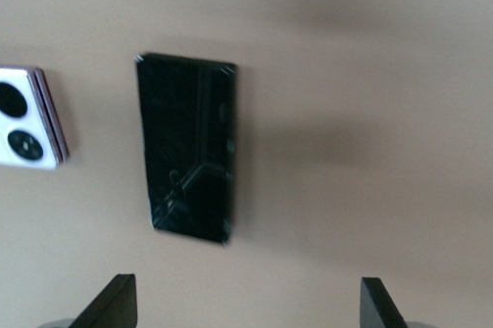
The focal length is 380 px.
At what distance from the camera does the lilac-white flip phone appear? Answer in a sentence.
It's about 30.5 cm away.
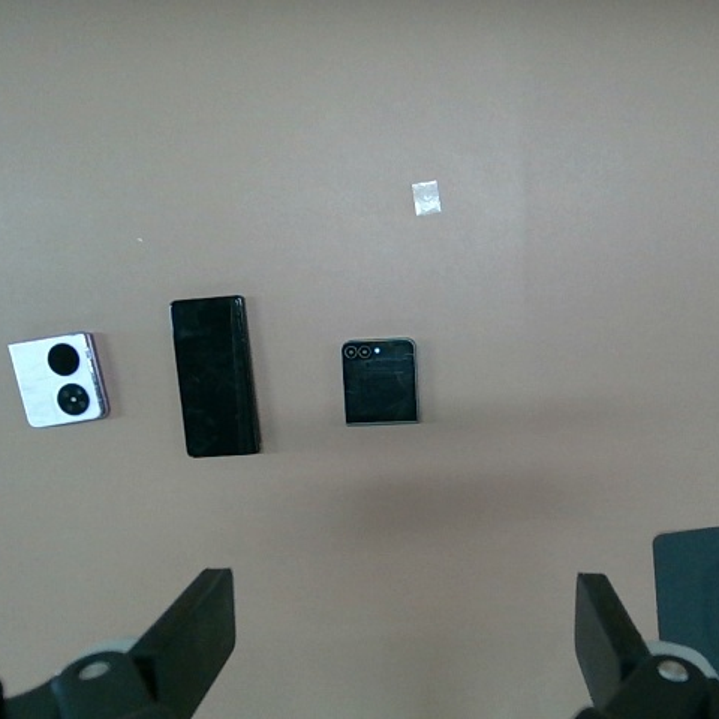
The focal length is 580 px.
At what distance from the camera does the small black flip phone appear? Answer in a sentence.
It's about 57.4 cm away.
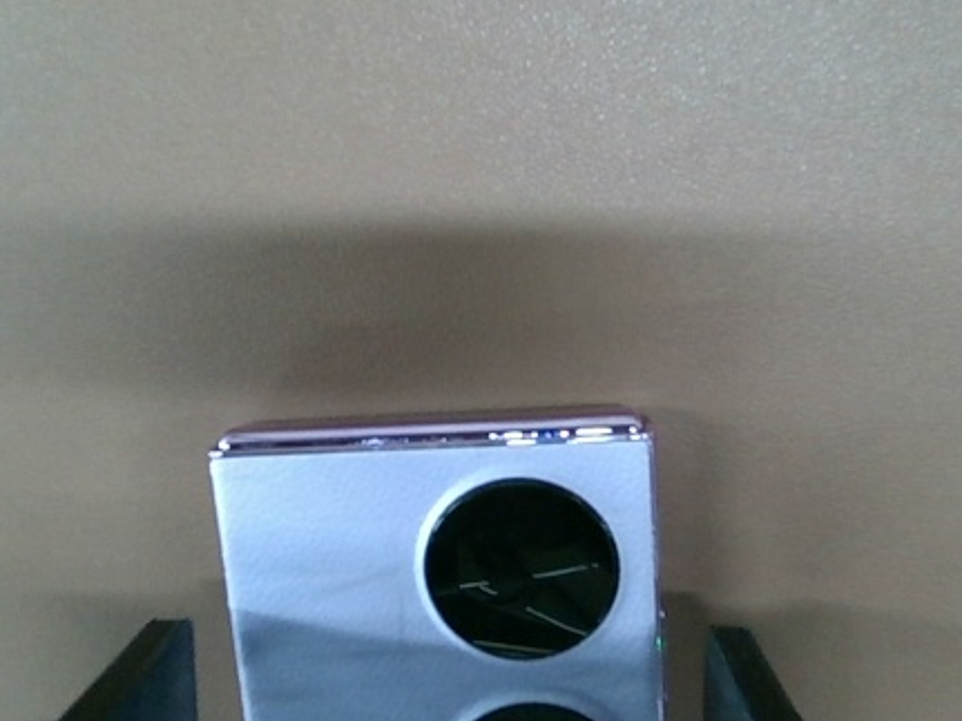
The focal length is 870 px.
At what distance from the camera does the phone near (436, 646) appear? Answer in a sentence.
It's about 14.5 cm away.
